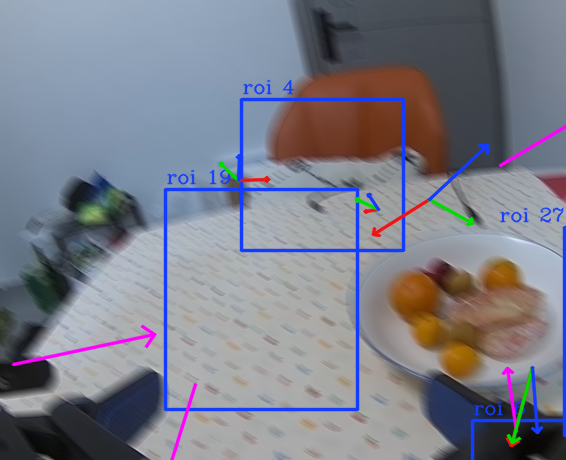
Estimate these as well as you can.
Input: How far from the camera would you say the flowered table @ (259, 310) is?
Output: 42 centimeters
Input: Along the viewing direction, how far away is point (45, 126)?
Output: 193 centimeters
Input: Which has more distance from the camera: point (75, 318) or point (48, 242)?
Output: point (48, 242)
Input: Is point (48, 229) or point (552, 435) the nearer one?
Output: point (552, 435)
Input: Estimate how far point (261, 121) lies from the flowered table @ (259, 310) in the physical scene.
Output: 156 centimeters
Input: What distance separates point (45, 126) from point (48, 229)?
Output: 57 centimeters
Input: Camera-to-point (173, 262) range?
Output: 57 centimeters
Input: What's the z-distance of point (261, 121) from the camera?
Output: 186 centimeters
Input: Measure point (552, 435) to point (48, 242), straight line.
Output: 245 centimeters
